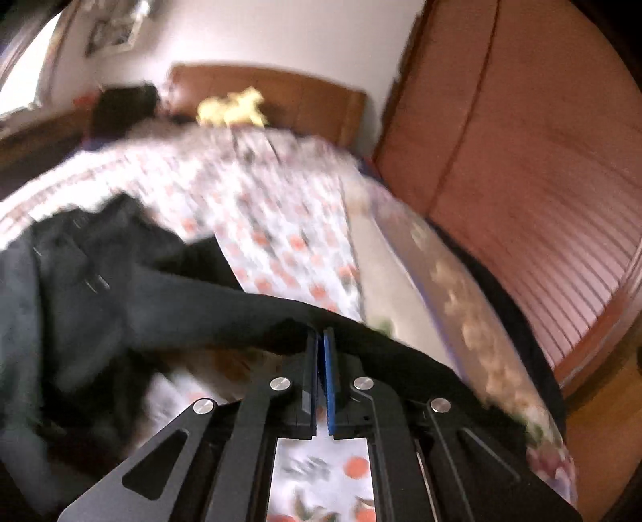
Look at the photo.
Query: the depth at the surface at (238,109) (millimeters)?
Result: 1207 mm
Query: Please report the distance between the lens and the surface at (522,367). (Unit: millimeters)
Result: 264 mm
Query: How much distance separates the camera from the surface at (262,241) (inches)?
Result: 16.4 in
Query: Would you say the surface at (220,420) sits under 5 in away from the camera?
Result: yes
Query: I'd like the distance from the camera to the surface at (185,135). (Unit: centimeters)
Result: 105.7 cm
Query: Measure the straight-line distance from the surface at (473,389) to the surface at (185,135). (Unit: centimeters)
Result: 153.3 cm
